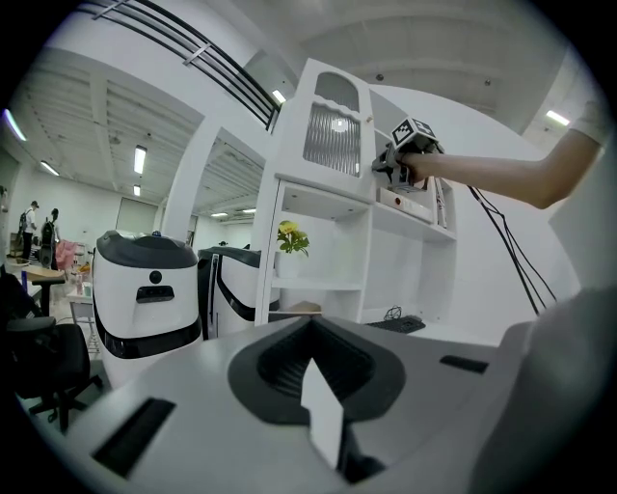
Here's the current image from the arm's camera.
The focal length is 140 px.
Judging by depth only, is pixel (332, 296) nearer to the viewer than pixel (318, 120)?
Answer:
no
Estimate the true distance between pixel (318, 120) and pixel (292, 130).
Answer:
10.7 cm
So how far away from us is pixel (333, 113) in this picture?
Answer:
37.9 cm
